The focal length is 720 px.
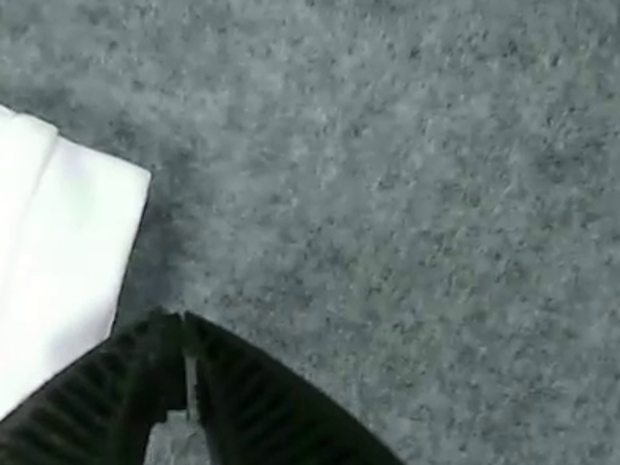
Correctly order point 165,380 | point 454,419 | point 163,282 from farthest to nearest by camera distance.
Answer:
1. point 454,419
2. point 163,282
3. point 165,380

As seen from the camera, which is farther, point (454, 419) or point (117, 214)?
point (454, 419)

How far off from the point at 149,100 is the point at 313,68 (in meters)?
0.035

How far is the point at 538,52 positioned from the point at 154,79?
0.088 m

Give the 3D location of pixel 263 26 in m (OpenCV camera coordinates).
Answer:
(-0.010, -0.043, 0.149)

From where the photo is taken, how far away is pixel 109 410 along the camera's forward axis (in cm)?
10.1

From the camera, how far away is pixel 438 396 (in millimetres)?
168

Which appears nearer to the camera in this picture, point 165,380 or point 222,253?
point 165,380

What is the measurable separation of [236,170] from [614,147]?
0.301ft

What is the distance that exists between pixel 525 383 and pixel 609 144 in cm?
5.9

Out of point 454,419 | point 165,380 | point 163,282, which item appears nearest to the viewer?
point 165,380

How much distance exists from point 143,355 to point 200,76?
2.39 inches

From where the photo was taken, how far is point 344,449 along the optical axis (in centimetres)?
9.5

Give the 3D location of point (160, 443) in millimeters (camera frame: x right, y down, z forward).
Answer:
(-31, 44, 148)

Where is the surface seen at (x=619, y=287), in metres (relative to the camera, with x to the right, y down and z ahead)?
(0.073, 0.013, 0.182)

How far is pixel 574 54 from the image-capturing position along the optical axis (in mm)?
174

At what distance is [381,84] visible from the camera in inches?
6.20

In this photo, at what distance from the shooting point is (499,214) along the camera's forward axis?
0.171 meters

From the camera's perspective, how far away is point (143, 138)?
0.143 meters

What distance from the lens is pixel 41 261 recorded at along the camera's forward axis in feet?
0.410

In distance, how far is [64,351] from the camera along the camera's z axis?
126mm

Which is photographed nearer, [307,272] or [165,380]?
[165,380]

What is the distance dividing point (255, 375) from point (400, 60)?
0.266 feet
